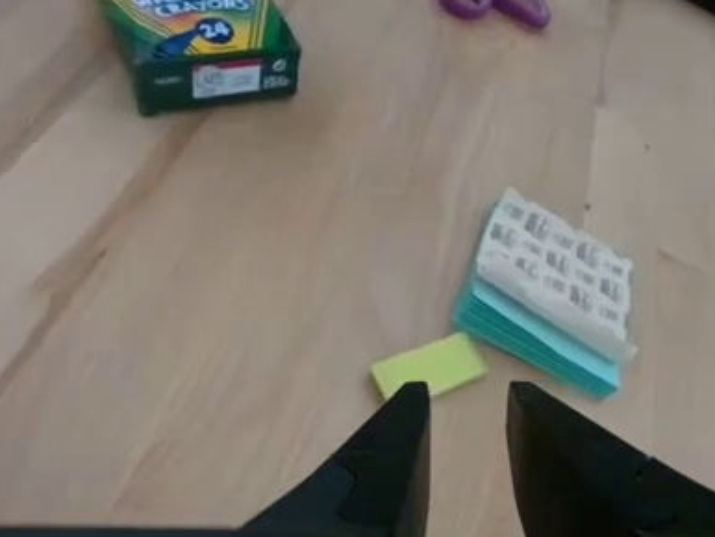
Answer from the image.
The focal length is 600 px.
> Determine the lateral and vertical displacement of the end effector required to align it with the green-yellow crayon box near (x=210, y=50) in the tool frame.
It's 3.6 in left and 2.6 in up in the gripper's frame.
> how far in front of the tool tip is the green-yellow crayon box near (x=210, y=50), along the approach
Something like 6.7 in.
